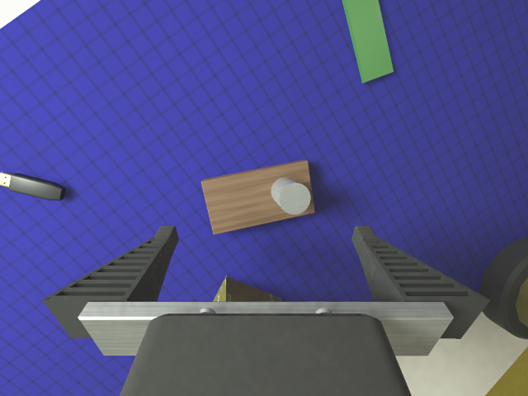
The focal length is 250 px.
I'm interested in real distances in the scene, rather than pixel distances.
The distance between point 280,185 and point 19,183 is 15.6 cm.
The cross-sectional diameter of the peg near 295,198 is 1.8 cm.
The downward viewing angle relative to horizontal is 76°.
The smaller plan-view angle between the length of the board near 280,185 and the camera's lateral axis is 10°.
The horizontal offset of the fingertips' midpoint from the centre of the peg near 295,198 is 2.3 cm.
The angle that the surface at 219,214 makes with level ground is 0°.
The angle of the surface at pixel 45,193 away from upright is 89°.
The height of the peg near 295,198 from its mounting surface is 2.7 cm.
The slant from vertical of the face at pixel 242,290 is 0°.
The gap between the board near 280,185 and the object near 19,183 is 8.5 cm.
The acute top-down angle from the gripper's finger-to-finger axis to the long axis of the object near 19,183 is 18°.
